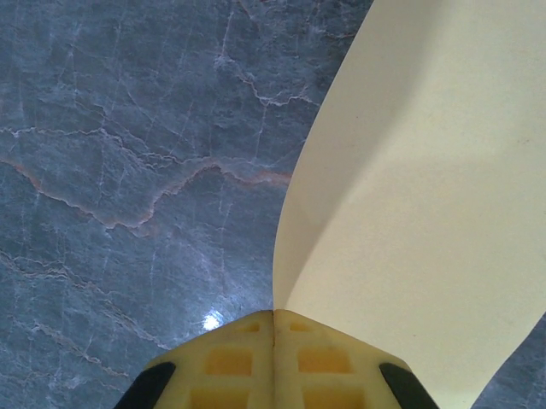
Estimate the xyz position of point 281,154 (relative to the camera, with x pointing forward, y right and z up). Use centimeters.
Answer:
(12.8, 0.3, 1.9)

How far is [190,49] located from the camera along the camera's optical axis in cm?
13.7

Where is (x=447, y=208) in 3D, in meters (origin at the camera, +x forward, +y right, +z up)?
(0.112, 0.059, -0.001)

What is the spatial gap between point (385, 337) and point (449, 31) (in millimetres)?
108

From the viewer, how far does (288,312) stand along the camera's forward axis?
0.09 metres

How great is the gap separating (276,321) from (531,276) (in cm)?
8.8

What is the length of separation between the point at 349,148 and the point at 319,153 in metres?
0.01

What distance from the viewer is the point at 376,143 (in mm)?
117

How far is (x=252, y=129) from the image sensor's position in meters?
0.13

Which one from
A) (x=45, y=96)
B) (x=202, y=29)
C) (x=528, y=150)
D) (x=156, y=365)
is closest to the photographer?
(x=156, y=365)

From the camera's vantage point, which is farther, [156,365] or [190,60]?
[190,60]

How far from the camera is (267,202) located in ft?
0.43

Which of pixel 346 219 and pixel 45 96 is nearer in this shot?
pixel 346 219

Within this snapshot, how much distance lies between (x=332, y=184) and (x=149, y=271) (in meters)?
0.09

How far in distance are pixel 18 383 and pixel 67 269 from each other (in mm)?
66

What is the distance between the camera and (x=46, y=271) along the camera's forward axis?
0.16 m

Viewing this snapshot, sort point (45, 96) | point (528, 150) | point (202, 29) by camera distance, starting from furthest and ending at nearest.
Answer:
point (45, 96) > point (202, 29) > point (528, 150)

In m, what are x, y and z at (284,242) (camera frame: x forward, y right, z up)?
(0.129, 0.004, -0.014)

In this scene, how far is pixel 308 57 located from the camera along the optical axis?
0.12 metres

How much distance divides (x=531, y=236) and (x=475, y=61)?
0.198 feet

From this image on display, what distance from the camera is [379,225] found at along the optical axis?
118 mm

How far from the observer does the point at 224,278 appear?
0.14 meters
